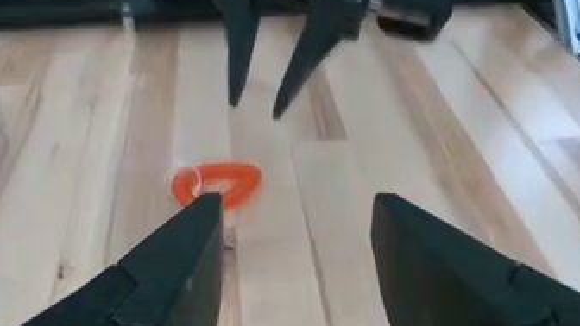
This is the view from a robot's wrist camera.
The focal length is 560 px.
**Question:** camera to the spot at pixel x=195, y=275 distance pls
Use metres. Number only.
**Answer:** 0.076

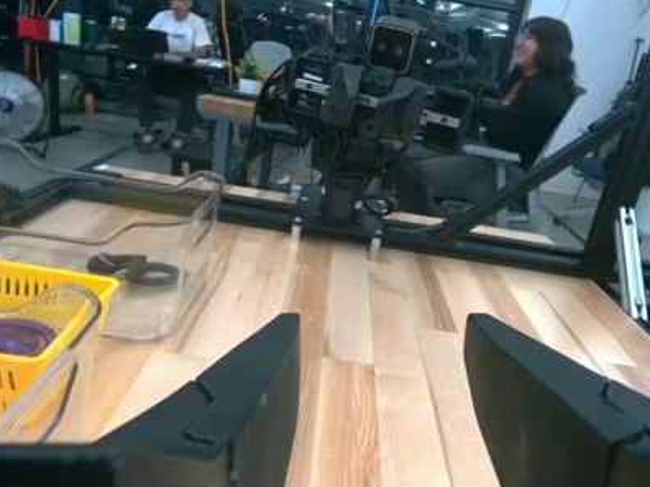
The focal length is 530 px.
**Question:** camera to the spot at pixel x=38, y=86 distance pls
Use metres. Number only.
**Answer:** 3.861

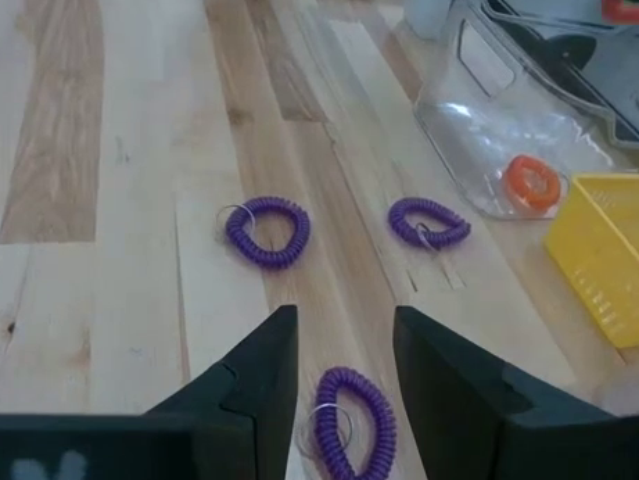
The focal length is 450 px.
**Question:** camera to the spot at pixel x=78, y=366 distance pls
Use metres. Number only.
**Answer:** 0.192

